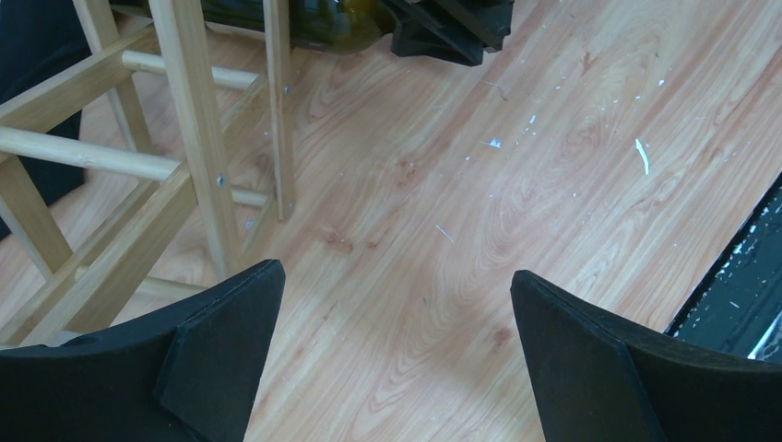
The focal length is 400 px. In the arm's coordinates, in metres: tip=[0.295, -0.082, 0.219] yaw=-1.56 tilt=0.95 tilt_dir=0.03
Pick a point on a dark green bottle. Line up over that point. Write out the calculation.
Dark green bottle: pixel (337, 27)
Spot straight below the gripper: (403, 264)
Error right in the image ≈ -0.047 m
Error up in the image ≈ 0.165 m
Image right, in the arm's axes = (cos(yaw), sin(yaw)) = (cos(-1.56), sin(-1.56)) = (0.011, -1.000)
Image up, in the arm's axes = (-sin(yaw), cos(yaw)) = (1.000, 0.011)
Move = error right × image right + error up × image up = -0.047 × (0.011, -1.000) + 0.165 × (1.000, 0.011) = (0.164, 0.049) m
Target = tip + move = (0.295, -0.082) + (0.164, 0.049) = (0.459, -0.033) m
Distance to move = √(0.164² + 0.049²) = 0.171 m
Already lined up (within 0.02 m)? 0.171 ≥ 0.02, so no
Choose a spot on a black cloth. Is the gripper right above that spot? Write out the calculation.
Black cloth: pixel (44, 46)
Spot straight below the gripper: (403, 264)
Error right in the image ≈ -0.319 m
Error up in the image ≈ 0.185 m
Image right, in the arm's axes = (cos(yaw), sin(yaw)) = (cos(-1.56), sin(-1.56)) = (0.011, -1.000)
Image up, in the arm's axes = (-sin(yaw), cos(yaw)) = (1.000, 0.011)
Move = error right × image right + error up × image up = -0.319 × (0.011, -1.000) + 0.185 × (1.000, 0.011) = (0.181, 0.321) m
Target = tip + move = (0.295, -0.082) + (0.181, 0.321) = (0.476, 0.239) m
Distance to move = √(0.181² + 0.321²) = 0.369 m
Lined up (within 0.02 m)? 0.369 ≥ 0.02, so no
